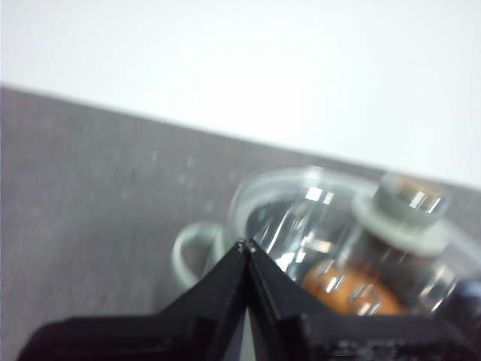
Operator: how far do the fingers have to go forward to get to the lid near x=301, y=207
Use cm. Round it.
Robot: 20
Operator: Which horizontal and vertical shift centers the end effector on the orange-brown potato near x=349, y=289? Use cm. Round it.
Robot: right: 9 / down: 11
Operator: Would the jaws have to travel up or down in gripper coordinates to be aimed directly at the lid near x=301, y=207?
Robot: down
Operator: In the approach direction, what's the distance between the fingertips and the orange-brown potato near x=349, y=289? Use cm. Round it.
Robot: 12
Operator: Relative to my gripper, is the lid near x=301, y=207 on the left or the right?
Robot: right
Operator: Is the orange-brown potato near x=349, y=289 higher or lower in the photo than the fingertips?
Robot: lower
